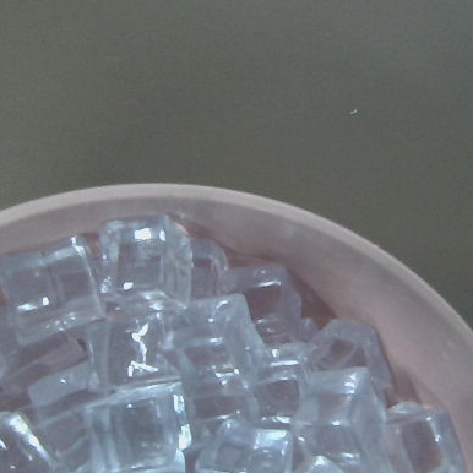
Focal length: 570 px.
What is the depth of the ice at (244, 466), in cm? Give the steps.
True span ≈ 2.8 cm
Edges: (197, 464), (290, 469)
Span in pixels = √((290 - 197)² + (469 - 464)²) = 93 px
Depth = focal length × true span / span in pixels = 570 × 2.8 / 93 = 17.2 cm
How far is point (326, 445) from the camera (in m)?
0.17
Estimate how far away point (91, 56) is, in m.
0.24
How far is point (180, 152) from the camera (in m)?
0.24
